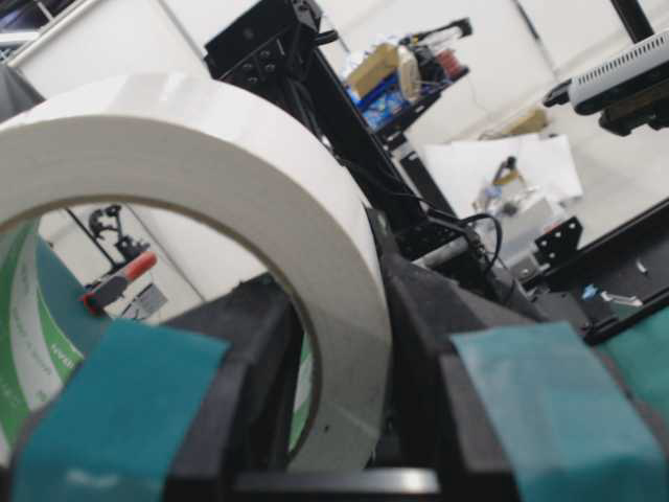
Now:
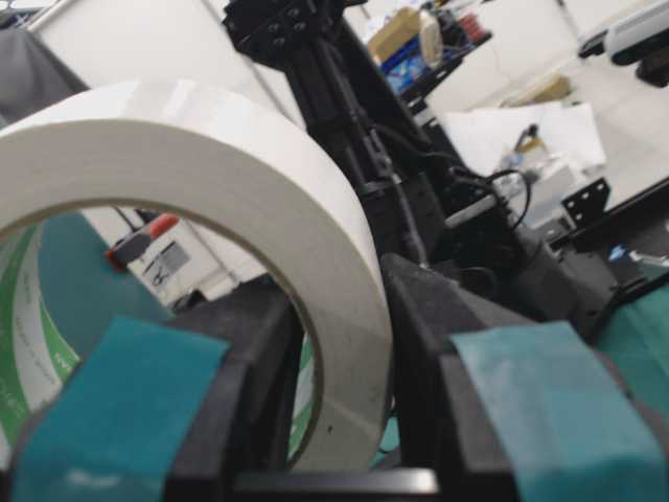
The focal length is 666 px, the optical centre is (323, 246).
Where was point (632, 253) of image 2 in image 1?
[604, 293]
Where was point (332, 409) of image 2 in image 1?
moved
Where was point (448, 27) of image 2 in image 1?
[426, 63]
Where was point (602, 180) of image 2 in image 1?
[574, 219]
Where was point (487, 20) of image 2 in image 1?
[464, 55]
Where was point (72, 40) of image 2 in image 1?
[53, 74]
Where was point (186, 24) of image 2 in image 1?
[168, 59]
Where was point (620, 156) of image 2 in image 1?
[595, 189]
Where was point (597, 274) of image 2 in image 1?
[570, 314]
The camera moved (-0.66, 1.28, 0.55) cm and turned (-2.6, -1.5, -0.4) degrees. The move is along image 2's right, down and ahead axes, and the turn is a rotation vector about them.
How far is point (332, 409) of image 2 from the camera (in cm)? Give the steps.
Match in image 1: it moved, so can't triangulate
Depth by eye ≈ 13.3 cm
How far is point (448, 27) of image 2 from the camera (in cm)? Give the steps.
Match in image 1: (426, 63)
Lens distortion: small
Without the rotation = (426, 63) rotated by (2.6, 1.5, 0.4) degrees = (447, 30)
Parallax in y = 30 - 27 = 3 px, too small to triangulate
Depth by eye ≈ 286.1 cm
